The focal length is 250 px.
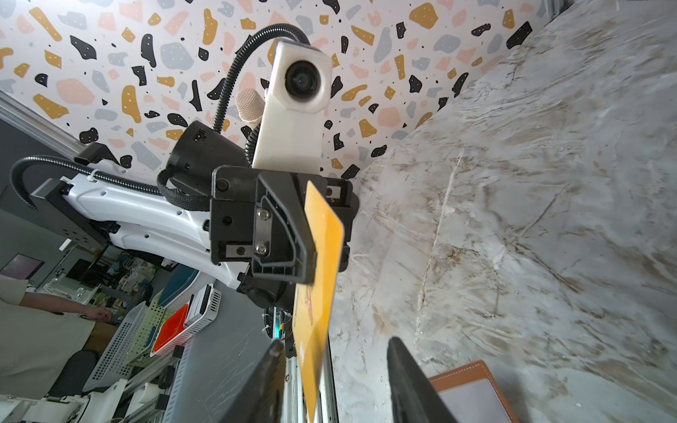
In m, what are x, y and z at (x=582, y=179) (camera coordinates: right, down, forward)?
(0.315, -0.039, 0.321)

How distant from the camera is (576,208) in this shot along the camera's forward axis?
0.308m

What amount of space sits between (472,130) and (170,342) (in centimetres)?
91.6

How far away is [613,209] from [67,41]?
2.979 ft

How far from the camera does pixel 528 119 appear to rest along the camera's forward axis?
0.421 metres

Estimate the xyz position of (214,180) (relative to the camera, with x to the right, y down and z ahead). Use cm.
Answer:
(-7.7, -1.8, 15.2)

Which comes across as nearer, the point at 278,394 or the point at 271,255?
the point at 278,394

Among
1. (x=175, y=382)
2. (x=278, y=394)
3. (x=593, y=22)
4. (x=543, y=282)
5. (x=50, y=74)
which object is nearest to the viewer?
(x=278, y=394)

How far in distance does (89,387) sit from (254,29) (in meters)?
1.371

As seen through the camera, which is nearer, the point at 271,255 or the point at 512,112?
the point at 271,255

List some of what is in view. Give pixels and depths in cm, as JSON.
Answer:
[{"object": "card holder", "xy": [474, 392], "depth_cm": 24.8}]

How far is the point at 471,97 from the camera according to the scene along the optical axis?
0.538 m

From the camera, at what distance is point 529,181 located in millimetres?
361

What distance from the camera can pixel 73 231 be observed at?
0.309 m

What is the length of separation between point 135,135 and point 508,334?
797 millimetres

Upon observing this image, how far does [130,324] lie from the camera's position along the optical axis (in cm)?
112.1

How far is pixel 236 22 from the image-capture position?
496mm

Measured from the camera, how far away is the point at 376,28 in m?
0.537
